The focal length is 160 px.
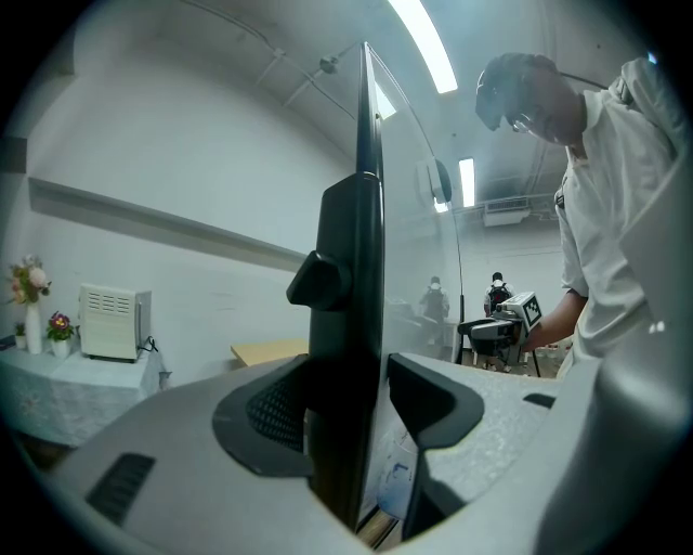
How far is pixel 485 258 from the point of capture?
11.008ft

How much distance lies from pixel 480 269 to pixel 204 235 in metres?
4.911

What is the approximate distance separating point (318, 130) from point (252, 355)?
8.328 feet

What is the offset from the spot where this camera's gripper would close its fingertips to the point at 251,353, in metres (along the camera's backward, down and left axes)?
(-0.813, 0.461, 0.647)

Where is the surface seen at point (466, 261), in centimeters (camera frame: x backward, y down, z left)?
(-361.7, -35.0, -294.7)

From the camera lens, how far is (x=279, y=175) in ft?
4.361

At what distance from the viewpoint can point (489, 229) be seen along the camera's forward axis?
3.344m

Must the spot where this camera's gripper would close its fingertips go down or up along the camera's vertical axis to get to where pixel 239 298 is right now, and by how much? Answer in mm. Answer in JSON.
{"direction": "down", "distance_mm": 125}

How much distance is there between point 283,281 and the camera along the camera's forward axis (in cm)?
144.0

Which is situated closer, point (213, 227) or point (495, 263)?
point (213, 227)

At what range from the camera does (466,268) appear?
11.798 feet

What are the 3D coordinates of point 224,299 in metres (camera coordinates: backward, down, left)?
(-1.034, 0.178, 0.919)

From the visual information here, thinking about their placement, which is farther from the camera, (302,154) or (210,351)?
(302,154)

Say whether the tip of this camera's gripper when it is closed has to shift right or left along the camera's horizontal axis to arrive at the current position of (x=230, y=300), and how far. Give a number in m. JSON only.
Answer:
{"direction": "left", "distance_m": 0.900}

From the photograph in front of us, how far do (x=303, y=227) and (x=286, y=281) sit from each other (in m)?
0.559

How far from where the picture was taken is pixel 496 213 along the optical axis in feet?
8.741

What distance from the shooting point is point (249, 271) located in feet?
3.928

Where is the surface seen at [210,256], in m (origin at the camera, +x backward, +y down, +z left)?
(-0.960, -0.138, 0.987)

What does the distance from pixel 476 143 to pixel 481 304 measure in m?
3.350

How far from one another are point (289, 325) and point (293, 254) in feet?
2.226

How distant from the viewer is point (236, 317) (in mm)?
1095

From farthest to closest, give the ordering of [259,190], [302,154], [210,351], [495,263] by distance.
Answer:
[495,263] → [302,154] → [259,190] → [210,351]

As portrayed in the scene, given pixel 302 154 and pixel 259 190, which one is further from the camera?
pixel 302 154

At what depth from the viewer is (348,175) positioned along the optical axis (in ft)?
7.150

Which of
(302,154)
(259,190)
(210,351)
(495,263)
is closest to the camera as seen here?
(210,351)

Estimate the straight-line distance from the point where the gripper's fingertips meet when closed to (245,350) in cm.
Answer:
120.6

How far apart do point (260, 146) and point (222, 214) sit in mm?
749
